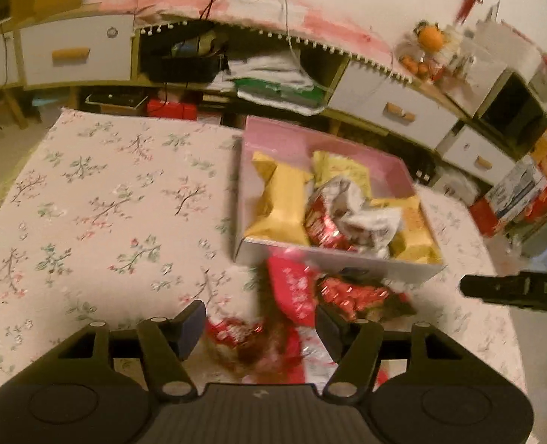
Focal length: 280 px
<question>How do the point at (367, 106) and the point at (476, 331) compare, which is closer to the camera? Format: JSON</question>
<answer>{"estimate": "point at (476, 331)"}</answer>
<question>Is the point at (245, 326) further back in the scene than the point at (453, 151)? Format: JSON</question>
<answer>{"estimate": false}</answer>
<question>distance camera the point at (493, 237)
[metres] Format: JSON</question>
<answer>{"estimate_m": 1.118}</answer>
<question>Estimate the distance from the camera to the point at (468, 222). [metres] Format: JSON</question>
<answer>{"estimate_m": 0.488}</answer>
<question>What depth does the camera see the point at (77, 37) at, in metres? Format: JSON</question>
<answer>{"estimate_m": 0.471}</answer>
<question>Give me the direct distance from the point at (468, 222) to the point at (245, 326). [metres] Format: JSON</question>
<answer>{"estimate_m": 0.522}</answer>
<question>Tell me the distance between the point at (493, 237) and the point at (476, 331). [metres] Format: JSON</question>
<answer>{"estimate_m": 1.156}</answer>
